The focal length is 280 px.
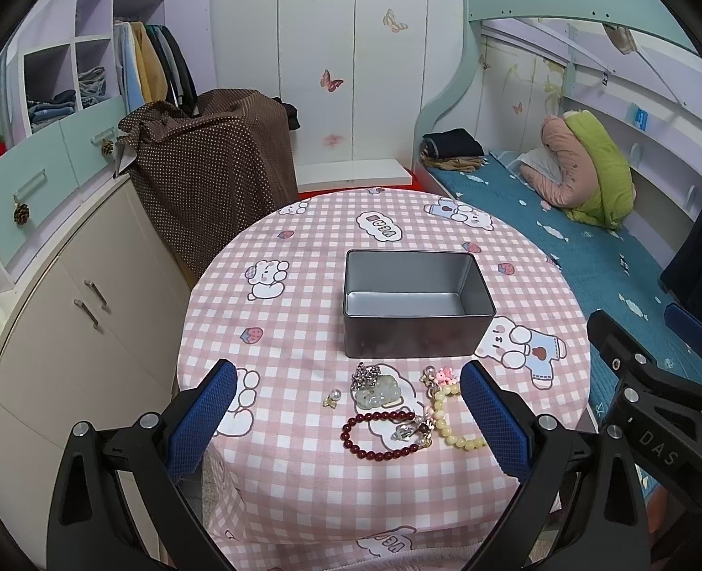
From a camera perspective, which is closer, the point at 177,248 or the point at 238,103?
the point at 238,103

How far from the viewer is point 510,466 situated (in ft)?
0.199

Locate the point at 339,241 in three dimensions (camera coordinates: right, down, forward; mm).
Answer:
(-18, -69, 433)

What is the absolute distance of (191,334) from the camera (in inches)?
11.86

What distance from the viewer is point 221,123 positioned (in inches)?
26.71

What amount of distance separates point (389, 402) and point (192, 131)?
2.939 feet

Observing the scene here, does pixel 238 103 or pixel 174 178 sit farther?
pixel 238 103

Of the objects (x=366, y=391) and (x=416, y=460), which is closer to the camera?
(x=416, y=460)

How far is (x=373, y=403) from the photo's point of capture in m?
0.245

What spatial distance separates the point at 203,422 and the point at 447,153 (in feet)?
5.080

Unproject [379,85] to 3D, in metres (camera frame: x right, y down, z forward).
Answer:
(0.157, -1.095, 1.250)

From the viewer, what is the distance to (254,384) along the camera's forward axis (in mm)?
261

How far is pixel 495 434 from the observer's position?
0.246 ft

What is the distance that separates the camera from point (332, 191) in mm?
1356

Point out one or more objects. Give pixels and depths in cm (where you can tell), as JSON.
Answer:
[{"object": "small pearl earring", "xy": [332, 396], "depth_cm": 24.9}, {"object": "bed", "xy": [599, 263]}, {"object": "round table", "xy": [302, 469], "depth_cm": 20.2}, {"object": "dark bead bracelet", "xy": [380, 435]}, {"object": "pale bead bracelet", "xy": [456, 418]}, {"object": "cabinet", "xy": [75, 309]}]

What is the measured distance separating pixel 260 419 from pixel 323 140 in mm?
1545

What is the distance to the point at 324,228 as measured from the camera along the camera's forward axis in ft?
1.508

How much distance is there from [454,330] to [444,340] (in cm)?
1.7
